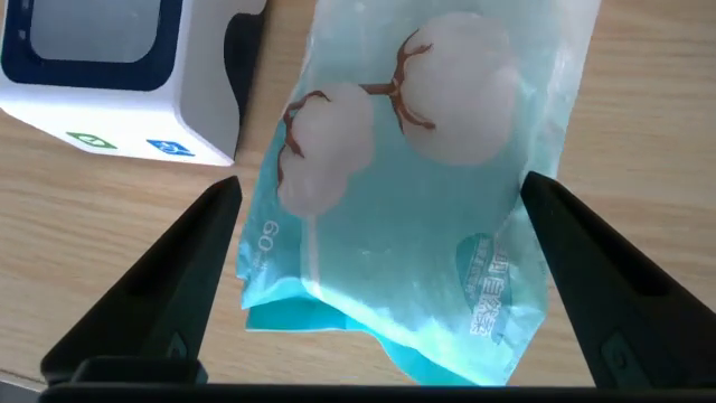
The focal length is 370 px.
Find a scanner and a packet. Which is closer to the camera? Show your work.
Scanner: at (101, 67), depth ~ 14.3 cm
Packet: at (414, 202), depth ~ 11.7 cm
Depths: 11.7 < 14.3
Closer: packet
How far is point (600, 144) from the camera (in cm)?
16.7
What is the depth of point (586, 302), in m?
0.09
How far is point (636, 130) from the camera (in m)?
0.17
